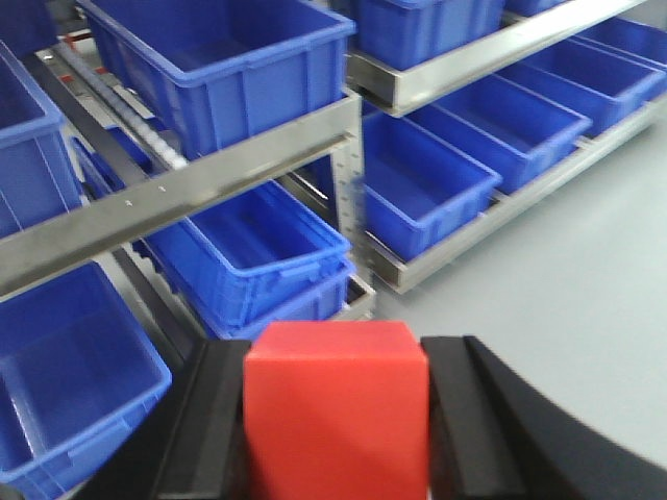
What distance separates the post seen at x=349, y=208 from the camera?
1.205 m

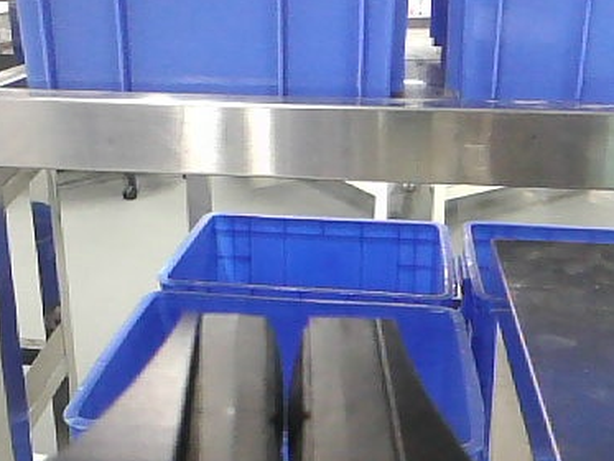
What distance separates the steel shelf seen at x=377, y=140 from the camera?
0.618 m

